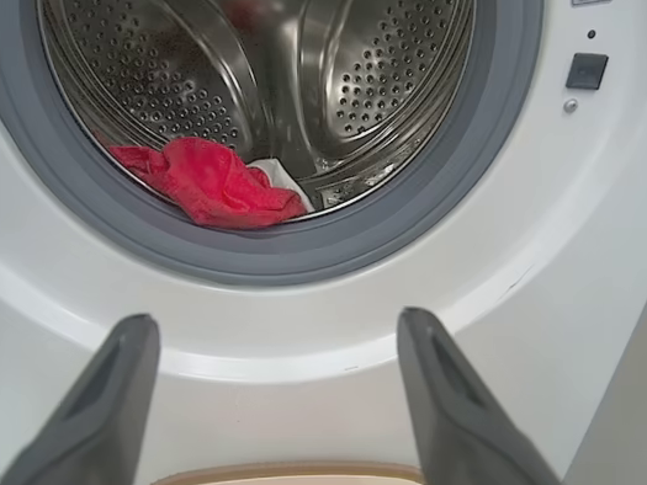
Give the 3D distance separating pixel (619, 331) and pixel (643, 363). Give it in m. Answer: 0.494 m
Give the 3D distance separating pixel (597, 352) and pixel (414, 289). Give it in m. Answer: 0.160 m
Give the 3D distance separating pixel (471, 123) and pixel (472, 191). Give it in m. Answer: 0.050 m
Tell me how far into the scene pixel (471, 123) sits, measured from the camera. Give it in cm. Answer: 39.5 cm
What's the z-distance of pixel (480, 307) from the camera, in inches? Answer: 17.7 in
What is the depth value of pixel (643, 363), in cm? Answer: 88.8 cm
